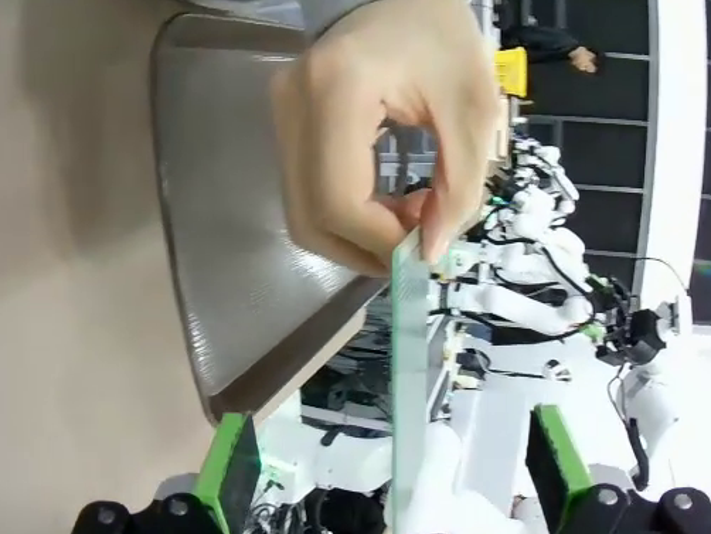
Q1. Work out how far pixel (660,48) is from the camera's viewpoint.
A1. ~431 cm.

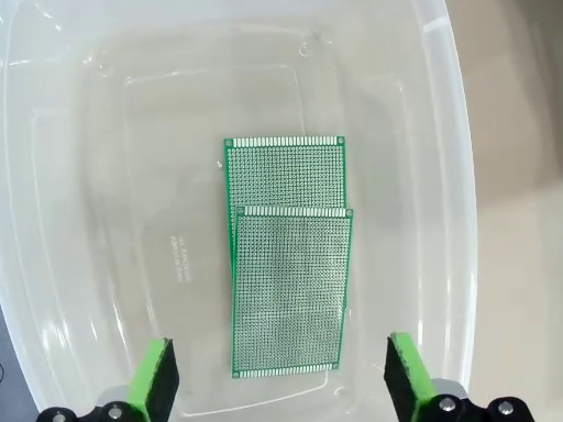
Q2. Work out how far the tub at (445,174) is from the camera's viewpoint.
A2. ~18 cm.

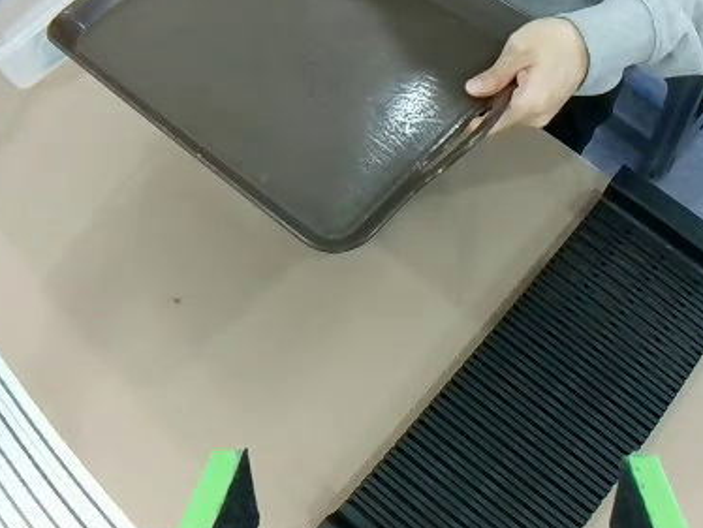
Q3. Work out how far the long black rack at (557,412) is from the camera's viewpoint.
A3. ~59 cm.

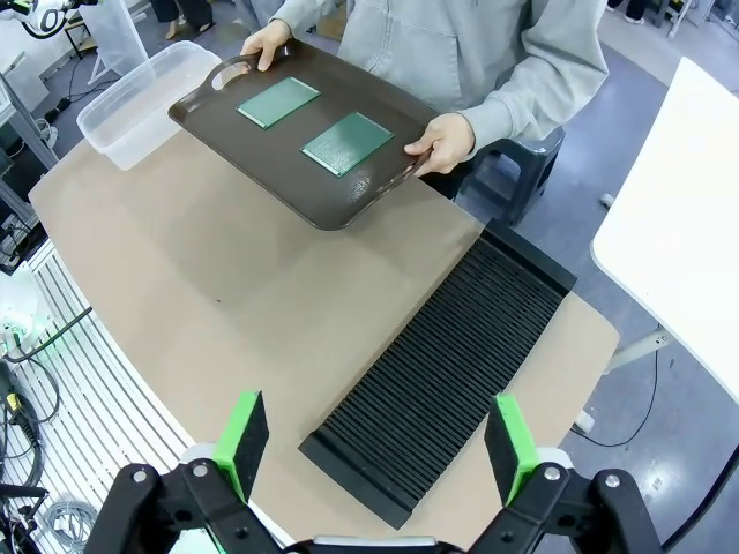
Q4. Work out how far the long flat black slotted rack at (445,358) is from the camera's viewpoint.
A4. ~62 cm.

